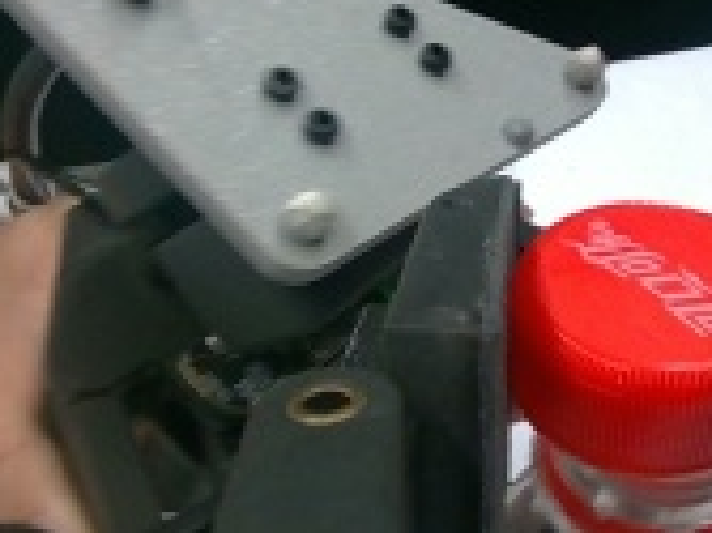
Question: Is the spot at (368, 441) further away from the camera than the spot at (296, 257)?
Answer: no

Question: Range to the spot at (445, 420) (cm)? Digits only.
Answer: 7.5

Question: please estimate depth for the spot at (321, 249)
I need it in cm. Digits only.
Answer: 10.4

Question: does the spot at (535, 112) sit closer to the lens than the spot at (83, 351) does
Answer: yes

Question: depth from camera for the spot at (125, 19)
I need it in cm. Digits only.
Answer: 10.8

